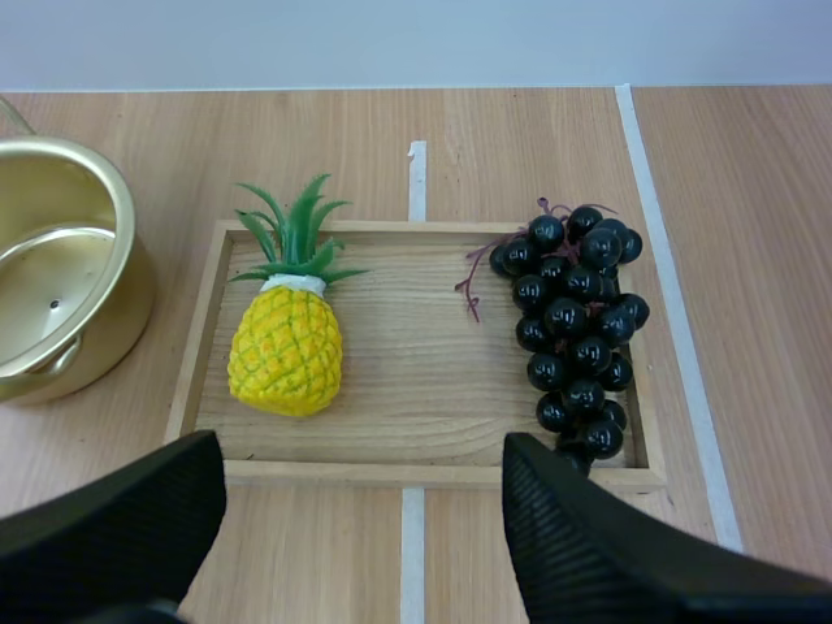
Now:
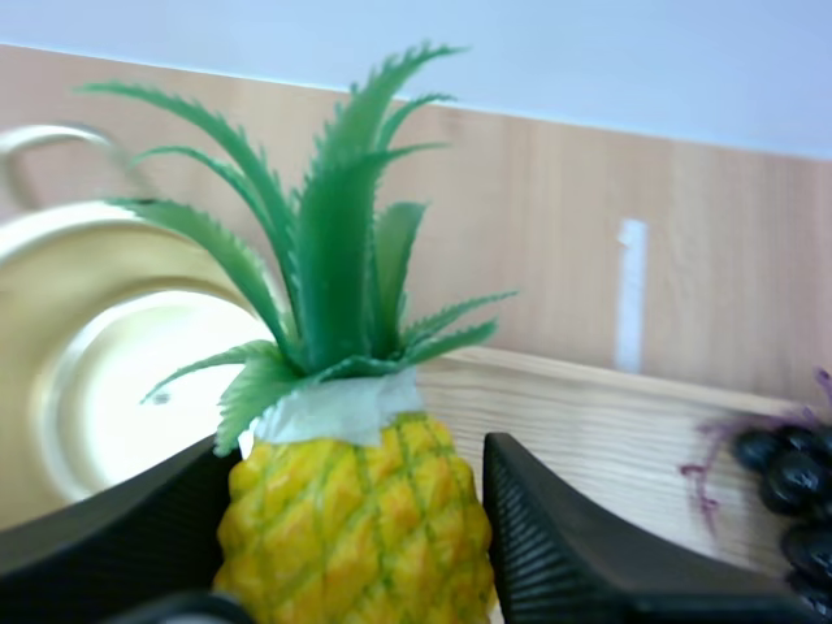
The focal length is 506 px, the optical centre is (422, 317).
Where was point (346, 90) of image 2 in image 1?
[202, 89]
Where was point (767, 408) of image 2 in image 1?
[506, 229]
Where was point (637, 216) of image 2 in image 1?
[420, 138]
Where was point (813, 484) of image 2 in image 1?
[524, 255]
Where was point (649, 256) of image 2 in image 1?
[429, 161]
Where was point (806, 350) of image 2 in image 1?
[550, 204]
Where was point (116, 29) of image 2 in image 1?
[26, 67]
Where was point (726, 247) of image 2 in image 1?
[486, 148]
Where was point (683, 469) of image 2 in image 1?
[456, 287]
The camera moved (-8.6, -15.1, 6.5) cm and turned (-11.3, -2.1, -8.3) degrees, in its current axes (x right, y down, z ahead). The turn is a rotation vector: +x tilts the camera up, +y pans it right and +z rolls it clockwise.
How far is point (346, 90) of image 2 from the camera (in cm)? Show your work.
Same point in image 1: (202, 89)
Lens distortion: small
With the camera's turn undone = (202, 89) rotated by (11.3, 2.1, 8.3) degrees = (244, -73)
Disparity in y = -73 - 90 = -163 px
Pixels from centre = -73 - 317 = -390 px
Depth = (focal length * move down - pixels from centre * move ahead) / disparity = (506 * (-15.1) - (-390) * 6.5) / (-163) = (-7640.6 - (-2535)) / (-163) = -5105.6 / (-163) = 31.3 cm
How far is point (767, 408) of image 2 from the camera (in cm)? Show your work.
Same point in image 1: (506, 229)
Lens distortion: small
With the camera's turn undone = (506, 229) rotated by (11.3, 2.1, 8.3) degrees = (550, 136)
Disparity in y = 136 - 408 = -272 px
Pixels from centre = 136 - 317 = -181 px
Depth = (focal length * move down - pixels from centre * move ahead) / disparity = (506 * (-15.1) - (-181) * 6.5) / (-272) = (-7640.6 - (-1176.5)) / (-272) = -6464.1 / (-272) = 23.8 cm
